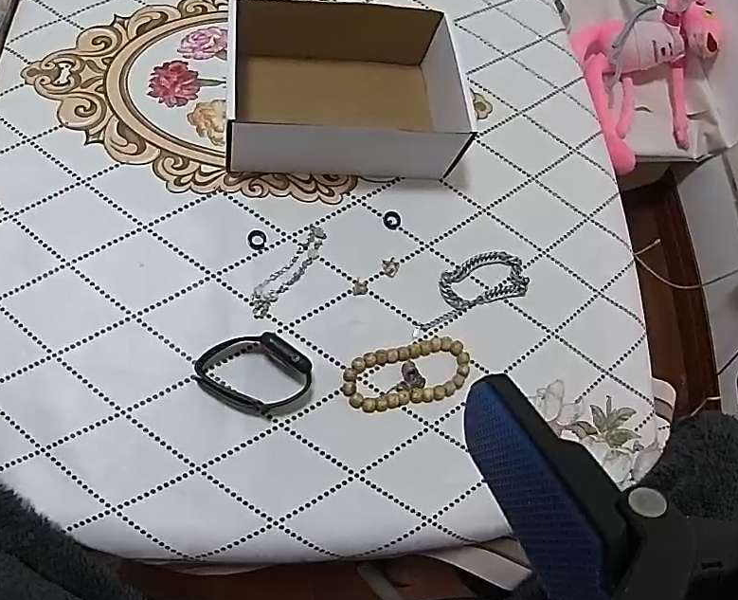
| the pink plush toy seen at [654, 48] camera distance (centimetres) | 86.8 |
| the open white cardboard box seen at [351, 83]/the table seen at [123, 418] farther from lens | open white cardboard box |
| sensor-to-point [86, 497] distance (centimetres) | 34.2 |
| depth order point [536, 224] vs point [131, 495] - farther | point [536, 224] |
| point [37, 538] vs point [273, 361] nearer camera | point [37, 538] |
